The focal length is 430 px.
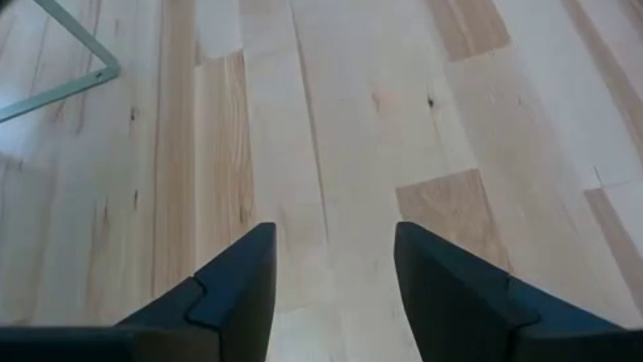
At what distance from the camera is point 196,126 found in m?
0.313

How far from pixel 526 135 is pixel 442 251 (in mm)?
177

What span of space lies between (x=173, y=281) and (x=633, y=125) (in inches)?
10.78

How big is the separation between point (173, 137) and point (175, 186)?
4.3 cm

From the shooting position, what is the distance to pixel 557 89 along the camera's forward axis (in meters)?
0.243

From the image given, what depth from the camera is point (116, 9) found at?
0.408 meters

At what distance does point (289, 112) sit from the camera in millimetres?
293

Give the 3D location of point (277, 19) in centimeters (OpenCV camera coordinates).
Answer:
(-3.5, -12.9, 33.2)

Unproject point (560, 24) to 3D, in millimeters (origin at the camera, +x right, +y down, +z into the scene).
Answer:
(144, -94, 258)

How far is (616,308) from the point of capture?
19.6cm

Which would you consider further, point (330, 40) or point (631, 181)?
point (330, 40)

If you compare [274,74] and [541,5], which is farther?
[274,74]

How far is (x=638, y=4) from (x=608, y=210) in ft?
0.423

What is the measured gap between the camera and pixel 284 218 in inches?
10.31

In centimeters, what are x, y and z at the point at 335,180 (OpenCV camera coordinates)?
(0.8, -0.1, 26.2)

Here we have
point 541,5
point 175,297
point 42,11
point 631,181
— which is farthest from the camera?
point 42,11

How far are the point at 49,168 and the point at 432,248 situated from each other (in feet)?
1.180

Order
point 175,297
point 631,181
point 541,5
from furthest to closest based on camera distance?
point 541,5
point 631,181
point 175,297

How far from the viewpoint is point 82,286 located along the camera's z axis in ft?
0.941

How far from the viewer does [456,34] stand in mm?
277

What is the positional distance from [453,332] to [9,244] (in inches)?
14.45

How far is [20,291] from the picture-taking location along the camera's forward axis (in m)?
0.301

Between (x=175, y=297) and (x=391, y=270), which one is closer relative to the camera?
(x=175, y=297)
